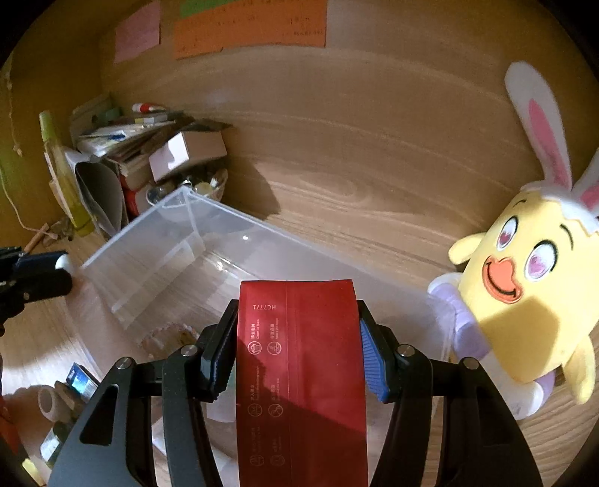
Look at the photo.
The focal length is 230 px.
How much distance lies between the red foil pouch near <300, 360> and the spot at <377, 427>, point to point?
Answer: Around 12 cm.
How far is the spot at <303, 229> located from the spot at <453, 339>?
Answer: Looks like 23 cm.
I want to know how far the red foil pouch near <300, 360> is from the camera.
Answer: It's roughly 8 cm from the lens.
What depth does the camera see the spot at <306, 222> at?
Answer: That's 30 cm.
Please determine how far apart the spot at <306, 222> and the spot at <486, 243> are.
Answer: Roughly 21 cm in a straight line.
